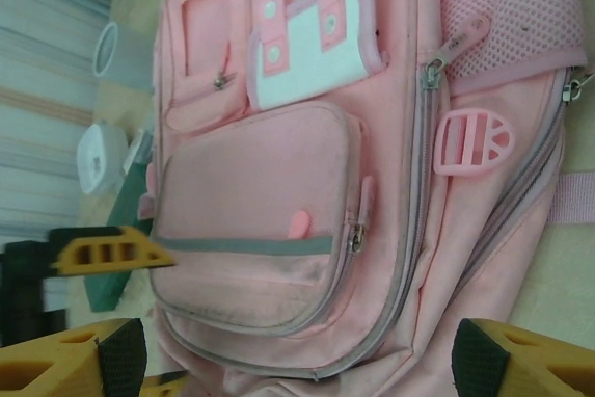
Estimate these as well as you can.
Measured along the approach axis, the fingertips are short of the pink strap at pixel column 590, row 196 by 0.104 meters.
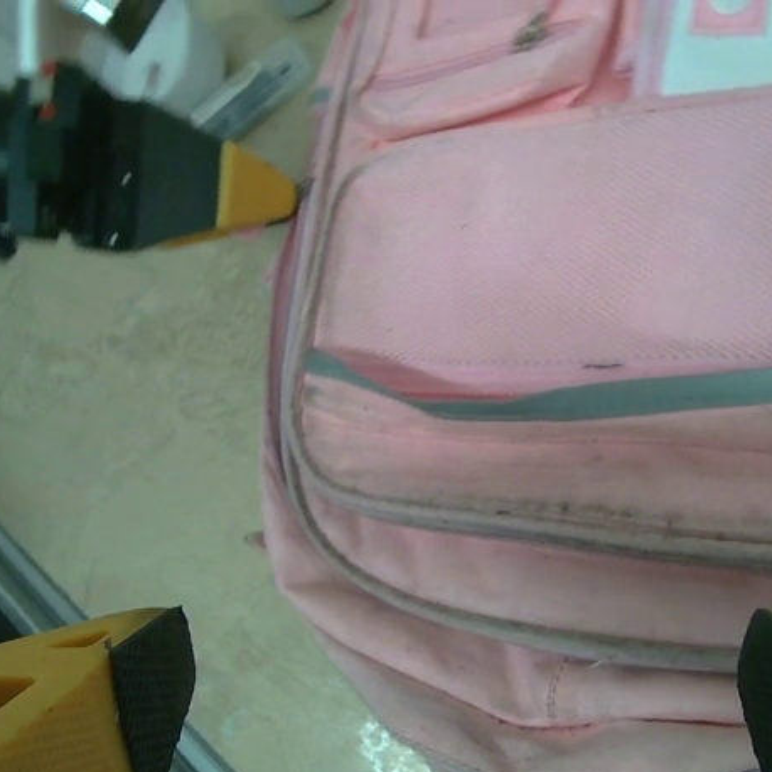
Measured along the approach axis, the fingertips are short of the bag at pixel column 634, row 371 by 0.101 meters.
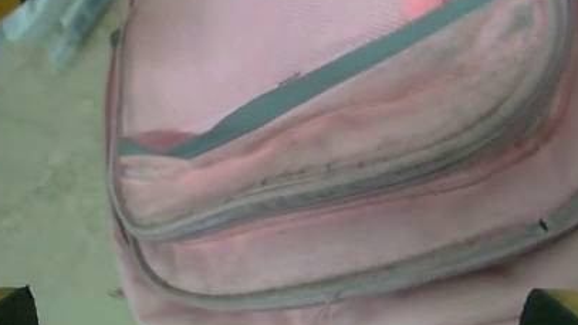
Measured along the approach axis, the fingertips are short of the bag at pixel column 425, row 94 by 0.085 meters.
